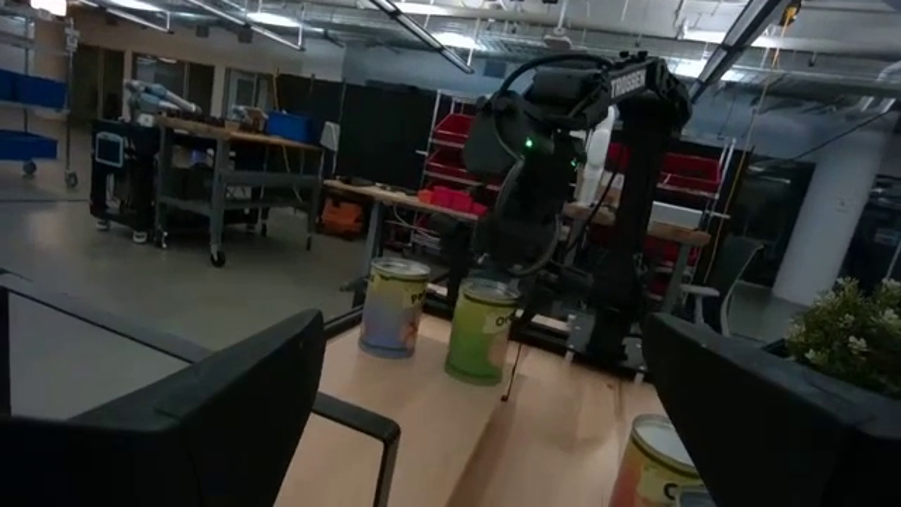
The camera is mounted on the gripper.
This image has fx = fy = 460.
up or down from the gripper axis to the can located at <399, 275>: down
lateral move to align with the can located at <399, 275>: 6.9 centimetres left
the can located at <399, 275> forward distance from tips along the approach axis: 35.5 centimetres
